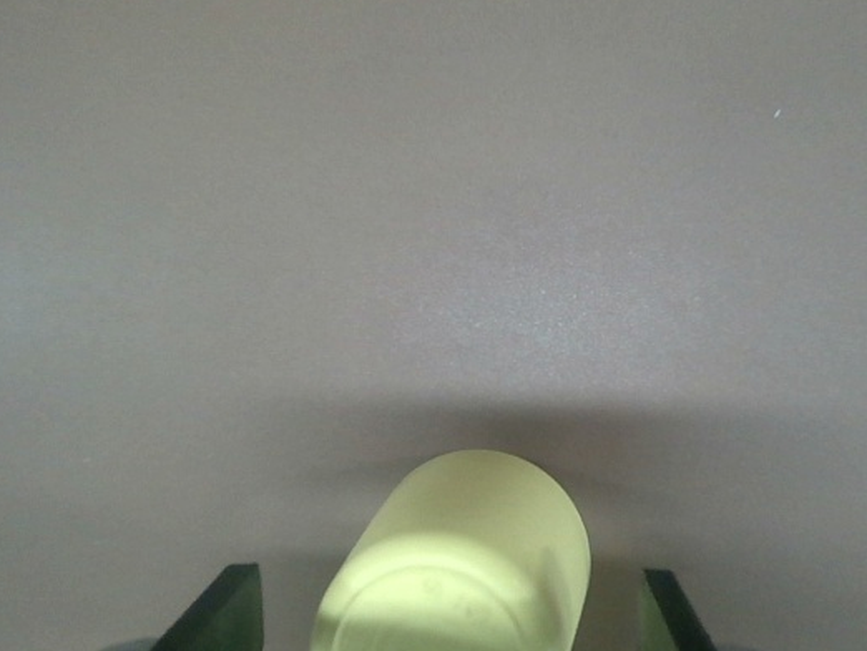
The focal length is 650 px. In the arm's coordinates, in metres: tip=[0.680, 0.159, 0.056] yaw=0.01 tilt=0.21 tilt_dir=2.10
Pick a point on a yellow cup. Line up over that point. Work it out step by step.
Yellow cup: at (454, 606)
Going straight down, the gripper lands at: (456, 585)
Error right in the picture ≈ 0.004 m
Error up in the picture ≈ 0.003 m
Picture right, in the arm's axes = (cos(yaw), sin(yaw)) = (cos(0.01), sin(0.01)) = (1.000, 0.010)
Picture up, in the arm's axes = (-sin(yaw), cos(yaw)) = (-0.010, 1.000)
Move = error right * picture right + error up * picture up = 0.004 * (1.000, 0.010) + 0.003 * (-0.010, 1.000) = (0.004, 0.003) m
Goal = tip + move = (0.680, 0.159) + (0.004, 0.003) = (0.684, 0.162) m
Length of the move = sqrt(0.004^2 + 0.003^2) = 0.005 m
Already lined up (within 0.02 m)? 0.005 < 0.02, so yes
